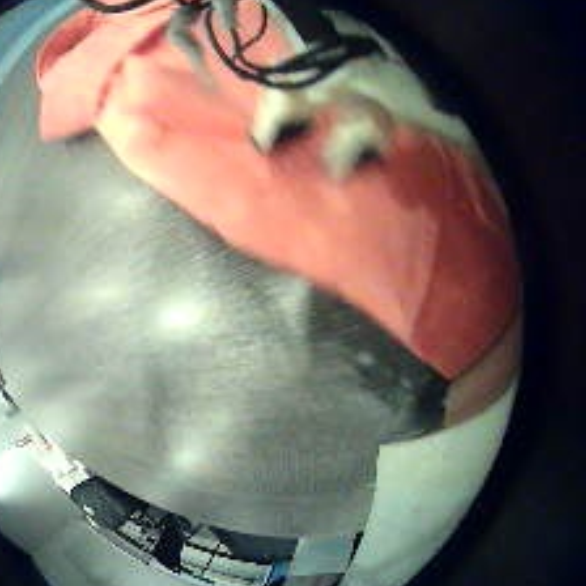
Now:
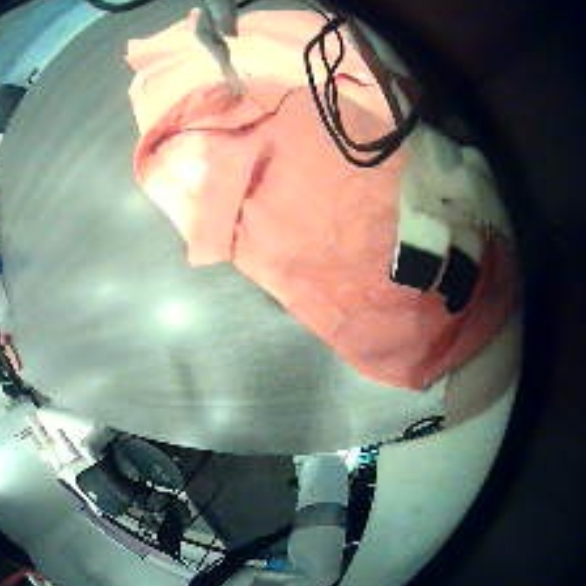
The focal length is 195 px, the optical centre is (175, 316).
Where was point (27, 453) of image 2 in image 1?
[28, 460]
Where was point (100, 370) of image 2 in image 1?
[55, 409]
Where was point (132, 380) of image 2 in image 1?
[84, 430]
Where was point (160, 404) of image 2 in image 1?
[119, 464]
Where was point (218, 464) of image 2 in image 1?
hidden
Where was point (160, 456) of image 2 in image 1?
hidden
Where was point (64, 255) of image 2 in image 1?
[4, 269]
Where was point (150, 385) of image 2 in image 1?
[103, 442]
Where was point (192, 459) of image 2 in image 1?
hidden
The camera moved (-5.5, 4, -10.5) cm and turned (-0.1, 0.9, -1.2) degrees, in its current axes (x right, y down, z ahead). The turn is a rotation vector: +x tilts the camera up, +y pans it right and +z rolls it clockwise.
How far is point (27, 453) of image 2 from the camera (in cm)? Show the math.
Same point in image 1: (28, 460)
Lens distortion: too large to triangulate
Depth: about 262.4 cm
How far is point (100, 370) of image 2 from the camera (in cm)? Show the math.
Same point in image 1: (55, 409)
Lens distortion: too large to triangulate
Depth: about 38.0 cm
